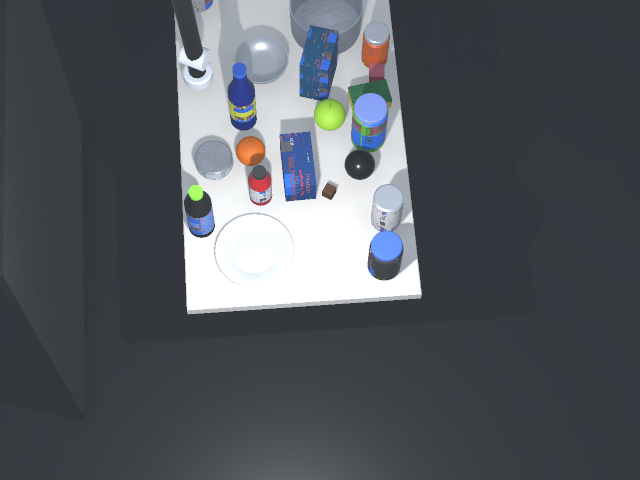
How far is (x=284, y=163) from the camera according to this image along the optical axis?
117.37 inches

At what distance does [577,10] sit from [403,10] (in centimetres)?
52.9

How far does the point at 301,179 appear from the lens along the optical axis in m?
2.97

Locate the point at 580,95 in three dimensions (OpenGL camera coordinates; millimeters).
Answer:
(770, 427, -4023)

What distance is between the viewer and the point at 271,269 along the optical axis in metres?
2.96

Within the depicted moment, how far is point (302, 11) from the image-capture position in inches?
126.48

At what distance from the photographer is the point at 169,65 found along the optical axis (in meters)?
4.05

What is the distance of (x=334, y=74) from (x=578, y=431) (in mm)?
1212

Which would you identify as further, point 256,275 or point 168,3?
point 168,3

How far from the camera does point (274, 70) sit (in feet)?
10.34

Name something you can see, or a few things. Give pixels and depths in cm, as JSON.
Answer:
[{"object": "bowl", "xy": [262, 58], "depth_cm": 316.3}, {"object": "ball", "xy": [359, 164], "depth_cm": 299.5}]

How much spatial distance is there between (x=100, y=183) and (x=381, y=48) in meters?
1.16

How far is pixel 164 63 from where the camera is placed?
159.37 inches

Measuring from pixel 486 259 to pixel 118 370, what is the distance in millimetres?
1065

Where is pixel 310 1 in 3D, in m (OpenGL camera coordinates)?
(-0.023, 0.565, -3.223)

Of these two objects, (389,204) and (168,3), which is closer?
(389,204)

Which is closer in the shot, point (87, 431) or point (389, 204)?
point (389, 204)

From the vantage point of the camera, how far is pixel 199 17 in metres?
3.21
